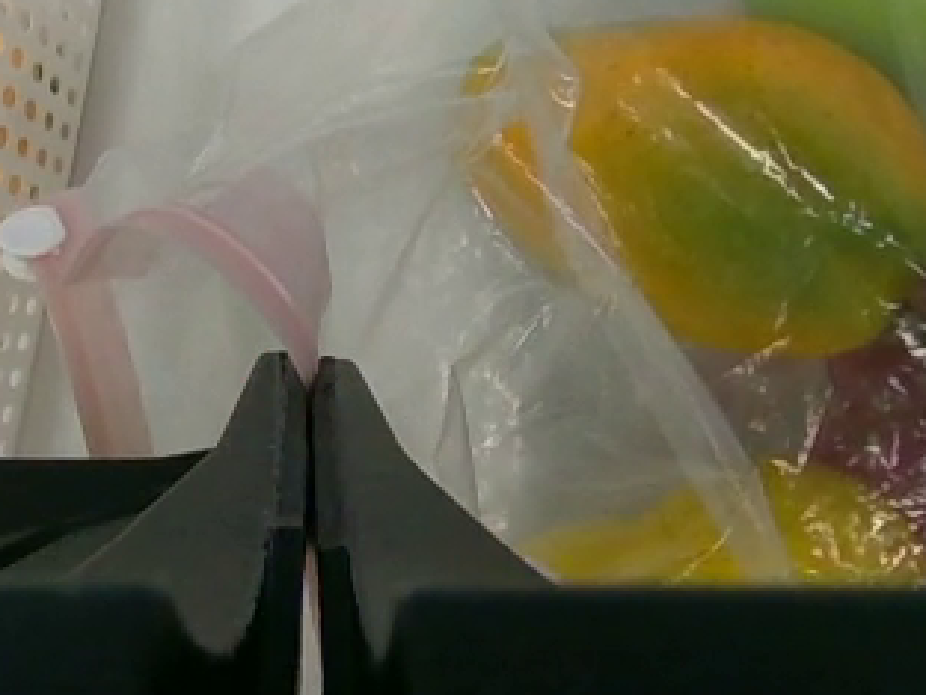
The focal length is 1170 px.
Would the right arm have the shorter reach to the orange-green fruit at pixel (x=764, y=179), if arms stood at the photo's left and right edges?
yes
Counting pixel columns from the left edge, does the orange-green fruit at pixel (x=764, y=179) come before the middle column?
no
